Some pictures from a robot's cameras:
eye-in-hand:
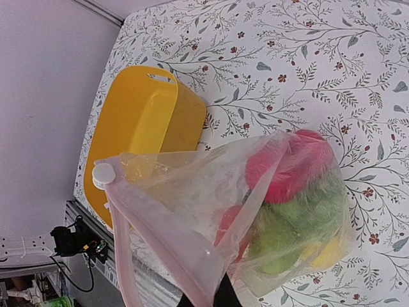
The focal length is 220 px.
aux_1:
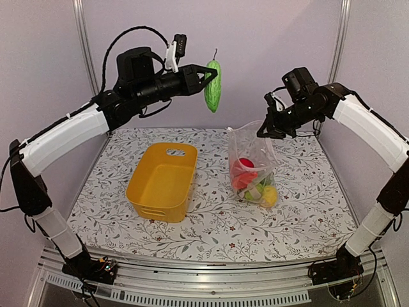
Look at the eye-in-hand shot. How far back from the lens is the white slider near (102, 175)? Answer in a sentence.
Relative to the camera, the white slider near (102, 175) sits at a depth of 12.6 cm.
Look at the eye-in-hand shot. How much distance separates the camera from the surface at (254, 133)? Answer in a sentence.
Seen from the camera, the surface at (254, 133) lies at a depth of 37.6 cm.
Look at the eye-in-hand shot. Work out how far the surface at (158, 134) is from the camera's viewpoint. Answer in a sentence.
The distance between the lens and the surface at (158, 134) is 48.9 cm.
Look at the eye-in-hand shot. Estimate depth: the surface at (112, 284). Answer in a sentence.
The surface at (112, 284) lies at roughly 53.6 cm from the camera.
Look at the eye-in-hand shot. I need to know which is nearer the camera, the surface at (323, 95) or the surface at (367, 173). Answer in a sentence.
Comparing the surface at (323, 95) and the surface at (367, 173), the smaller distance from the camera belongs to the surface at (367, 173).
